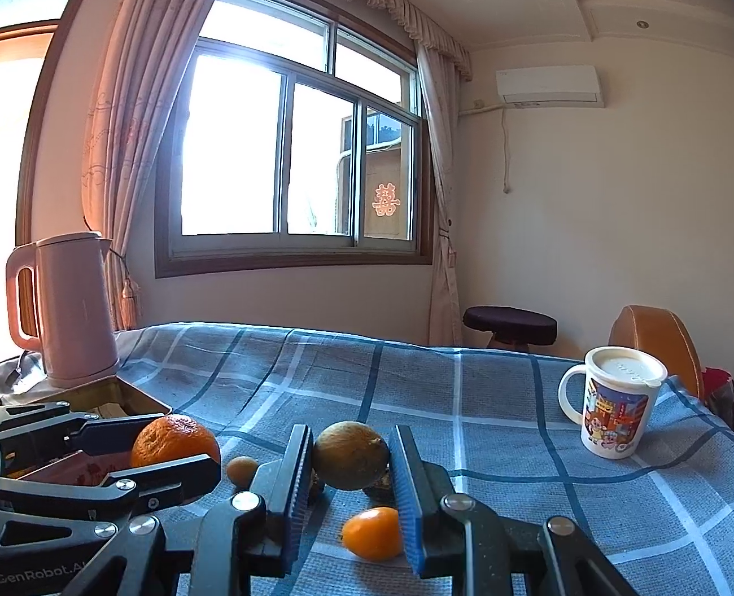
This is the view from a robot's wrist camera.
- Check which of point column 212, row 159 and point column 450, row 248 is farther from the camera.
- point column 450, row 248
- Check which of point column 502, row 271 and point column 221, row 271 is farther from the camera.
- point column 502, row 271
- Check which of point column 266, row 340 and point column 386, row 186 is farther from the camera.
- point column 386, row 186
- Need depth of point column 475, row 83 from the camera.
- 2.35 m
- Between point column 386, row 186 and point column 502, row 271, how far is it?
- 1.03 m
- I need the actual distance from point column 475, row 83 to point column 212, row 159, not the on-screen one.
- 2.19 m
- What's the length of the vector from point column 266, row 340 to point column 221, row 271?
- 0.97 m
